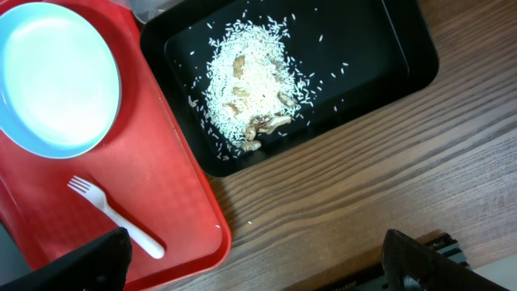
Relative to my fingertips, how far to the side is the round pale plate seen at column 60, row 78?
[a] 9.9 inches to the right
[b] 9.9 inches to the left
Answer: b
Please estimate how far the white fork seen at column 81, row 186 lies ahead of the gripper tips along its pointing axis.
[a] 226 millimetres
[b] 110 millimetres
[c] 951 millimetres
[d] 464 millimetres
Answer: a
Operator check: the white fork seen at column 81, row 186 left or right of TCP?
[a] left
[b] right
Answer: a
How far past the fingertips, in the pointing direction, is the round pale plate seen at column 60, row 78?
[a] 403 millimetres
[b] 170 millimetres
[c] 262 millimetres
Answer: c
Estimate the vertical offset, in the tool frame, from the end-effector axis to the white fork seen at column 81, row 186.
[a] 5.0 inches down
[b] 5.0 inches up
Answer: a
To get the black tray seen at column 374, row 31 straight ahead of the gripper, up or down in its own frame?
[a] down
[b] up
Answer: b
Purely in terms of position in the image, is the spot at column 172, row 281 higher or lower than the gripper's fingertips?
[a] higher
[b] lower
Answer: b
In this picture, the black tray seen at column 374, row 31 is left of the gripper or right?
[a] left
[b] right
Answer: b
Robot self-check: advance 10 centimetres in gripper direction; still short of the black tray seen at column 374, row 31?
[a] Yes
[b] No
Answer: a
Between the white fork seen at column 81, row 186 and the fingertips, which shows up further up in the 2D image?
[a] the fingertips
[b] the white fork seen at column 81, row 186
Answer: b
